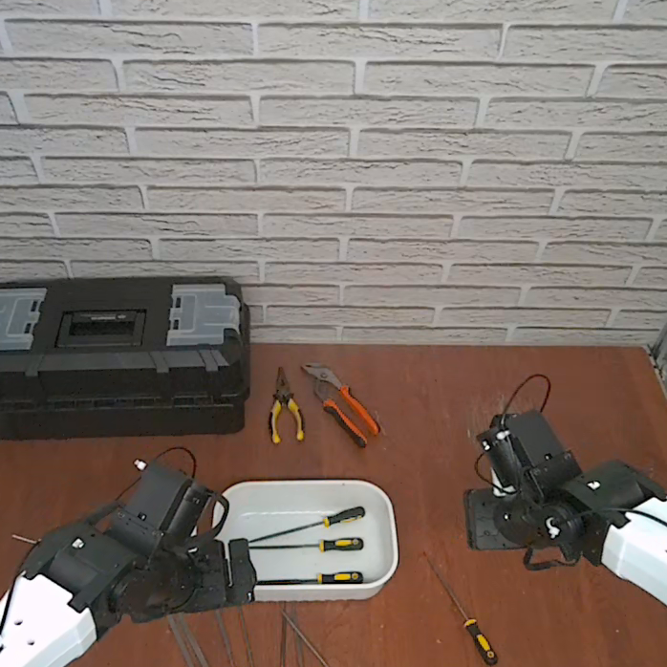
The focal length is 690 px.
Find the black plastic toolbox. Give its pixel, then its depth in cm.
(168, 354), 97.9 cm
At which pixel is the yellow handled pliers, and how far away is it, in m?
(282, 397), 1.144 m
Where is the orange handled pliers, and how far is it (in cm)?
(330, 391), 116.0 cm
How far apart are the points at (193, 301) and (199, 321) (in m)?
0.041
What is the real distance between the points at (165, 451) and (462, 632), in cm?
50.3
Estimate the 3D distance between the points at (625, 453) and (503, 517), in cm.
49.5
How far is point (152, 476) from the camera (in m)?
0.600
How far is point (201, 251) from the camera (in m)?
1.122
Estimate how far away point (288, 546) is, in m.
0.995
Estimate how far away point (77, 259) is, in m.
1.134
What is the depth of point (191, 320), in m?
1.014
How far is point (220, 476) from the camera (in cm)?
106.5
